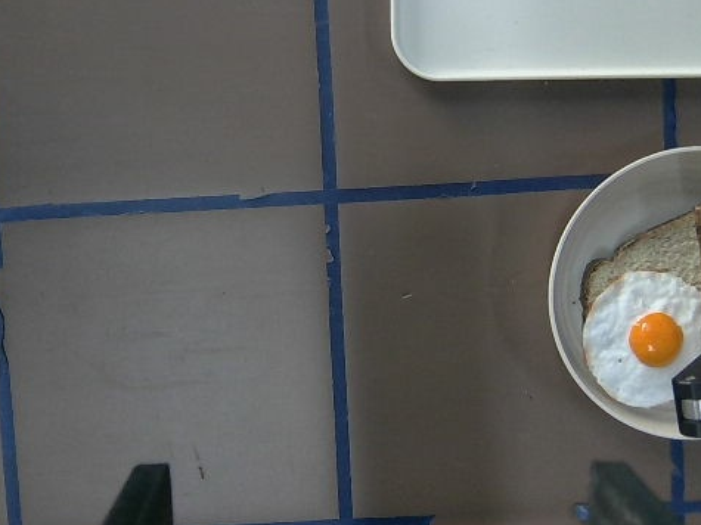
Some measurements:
What depth would a depth sensor at the camera report for pixel [152, 133] in inches? Format: JSON -> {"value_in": 18.7}
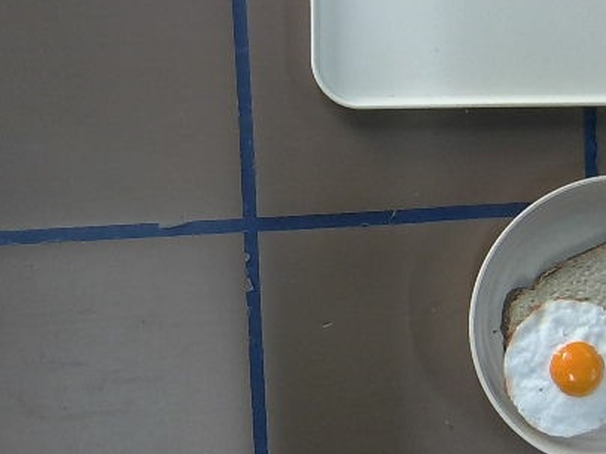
What depth would a depth sensor at the camera report for pixel [462, 14] in inches? Format: JSON -> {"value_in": 19.6}
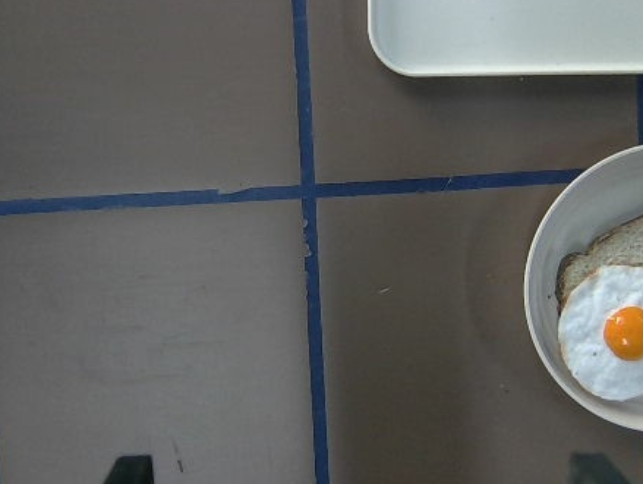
What depth would a depth sensor at the camera report for pixel [388, 3] in inches? Format: JSON -> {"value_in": 18.8}
